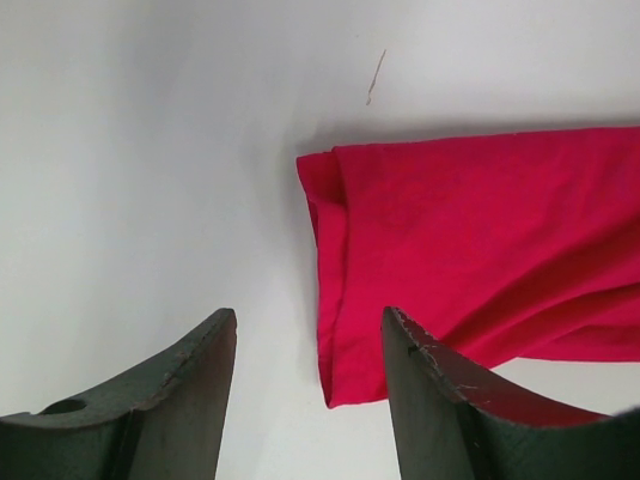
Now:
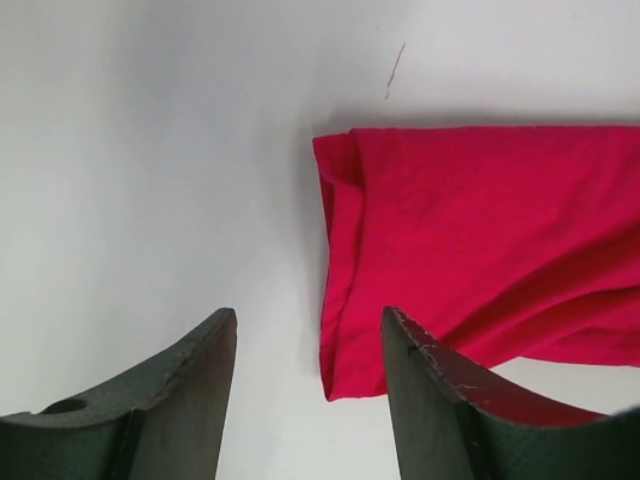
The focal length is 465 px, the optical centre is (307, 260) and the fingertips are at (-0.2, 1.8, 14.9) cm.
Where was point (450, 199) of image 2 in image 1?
[433, 211]
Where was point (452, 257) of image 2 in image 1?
[440, 267]
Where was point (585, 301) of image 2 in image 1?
[578, 301]
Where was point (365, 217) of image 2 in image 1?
[349, 233]
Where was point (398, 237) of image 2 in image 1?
[385, 251]
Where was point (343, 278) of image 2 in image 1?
[333, 292]
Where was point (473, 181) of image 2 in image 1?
[455, 192]
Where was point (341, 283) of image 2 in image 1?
[332, 296]
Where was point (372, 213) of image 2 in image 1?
[356, 229]
